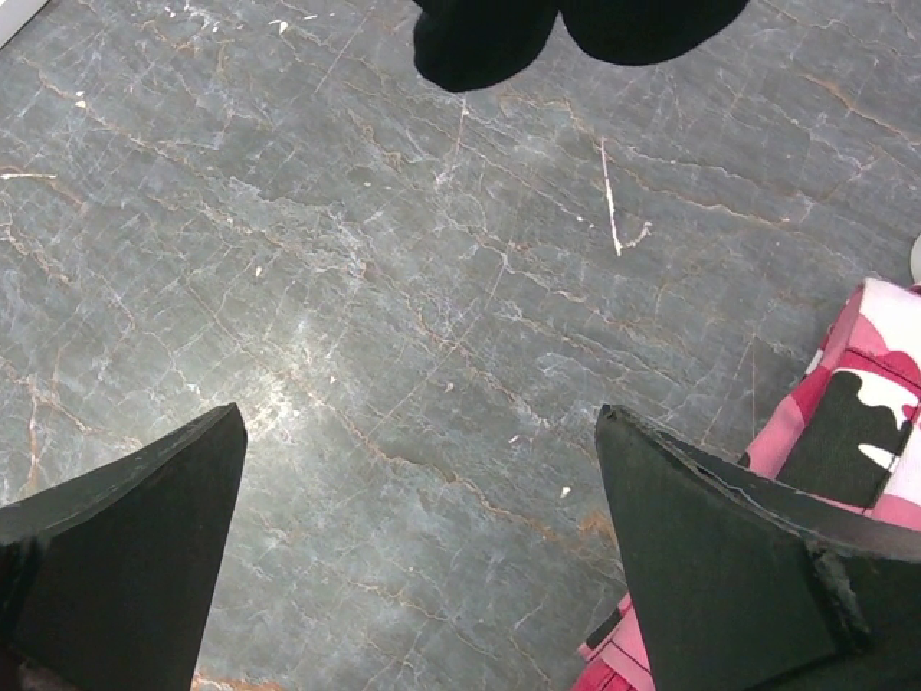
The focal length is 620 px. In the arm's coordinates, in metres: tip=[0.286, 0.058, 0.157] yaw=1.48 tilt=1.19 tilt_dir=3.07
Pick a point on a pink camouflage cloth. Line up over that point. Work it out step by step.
Pink camouflage cloth: pixel (901, 432)
Spot straight below the gripper: (439, 476)
Offset right in the picture ≈ 0.171 m
Offset up in the picture ≈ 0.009 m
Picture right, in the arm's axes = (cos(yaw), sin(yaw)) = (cos(1.48), sin(1.48)) = (0.091, 0.996)
Picture up, in the arm's axes = (-sin(yaw), cos(yaw)) = (-0.996, 0.091)
Move = offset right × picture right + offset up × picture up = 0.171 × (0.091, 0.996) + 0.009 × (-0.996, 0.091) = (0.007, 0.171) m
New position = tip + move = (0.286, 0.058) + (0.007, 0.171) = (0.293, 0.229) m
Distance to move = √(0.007² + 0.171²) = 0.171 m
Lined up already (within 0.02 m)? 0.171 ≥ 0.02, so no
